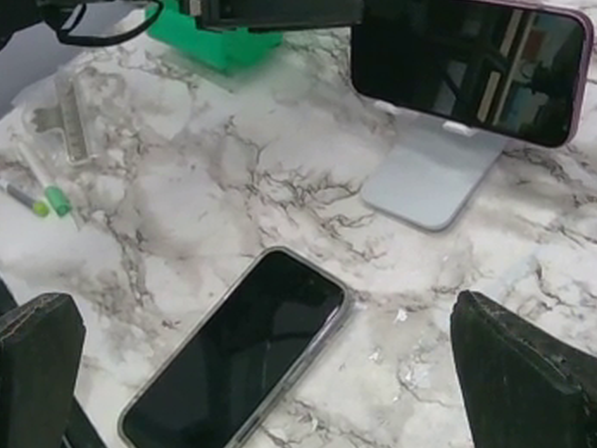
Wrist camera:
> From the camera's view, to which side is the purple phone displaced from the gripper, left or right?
right
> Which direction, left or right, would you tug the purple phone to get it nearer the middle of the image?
left
